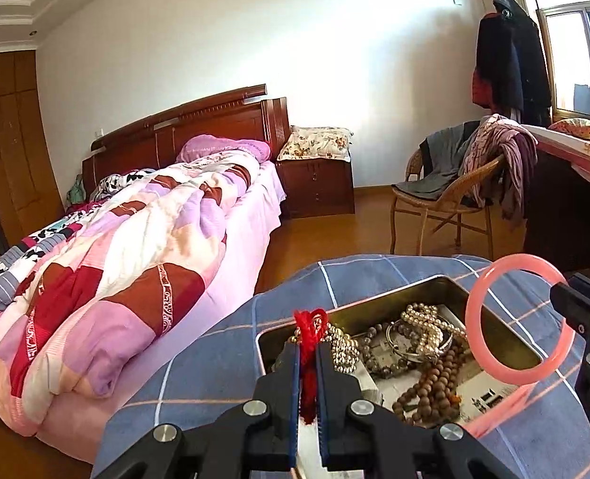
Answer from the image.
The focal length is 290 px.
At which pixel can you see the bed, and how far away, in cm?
(112, 252), 67 centimeters
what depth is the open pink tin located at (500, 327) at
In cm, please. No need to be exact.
19
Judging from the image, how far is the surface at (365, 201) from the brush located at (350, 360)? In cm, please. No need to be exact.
Brush not found.
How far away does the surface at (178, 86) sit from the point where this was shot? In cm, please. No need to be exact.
216
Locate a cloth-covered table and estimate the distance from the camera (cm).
(187, 389), 22 centimeters
